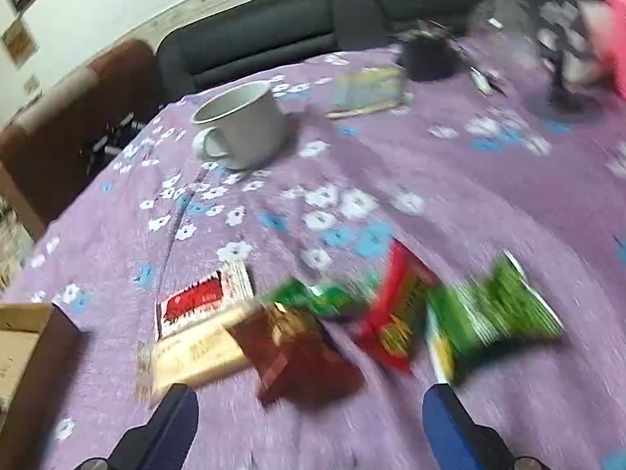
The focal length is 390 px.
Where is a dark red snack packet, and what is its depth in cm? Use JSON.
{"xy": [387, 330], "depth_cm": 17.6}
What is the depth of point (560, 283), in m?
0.173
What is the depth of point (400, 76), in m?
0.392
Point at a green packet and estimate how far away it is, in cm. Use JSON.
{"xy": [477, 313], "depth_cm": 15.4}
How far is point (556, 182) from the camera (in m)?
0.218
